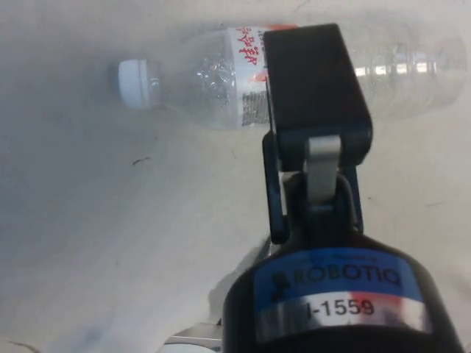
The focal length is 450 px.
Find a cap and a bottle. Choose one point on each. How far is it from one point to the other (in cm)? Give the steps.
Cap: pixel (133, 77), depth ≈ 28.4 cm
Bottle: pixel (409, 65), depth ≈ 28.3 cm
Gap in the image plane ≈ 17.3 cm
Depth gap = 28.4 - 28.3 = 0.1 cm
Distance = sqrt(gap in the image plane^2 + depth gap^2) = sqrt(17.3^2 + 0.1^2) = 17.3 cm
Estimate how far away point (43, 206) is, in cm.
38.3
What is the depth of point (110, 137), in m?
0.35
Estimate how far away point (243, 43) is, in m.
0.28
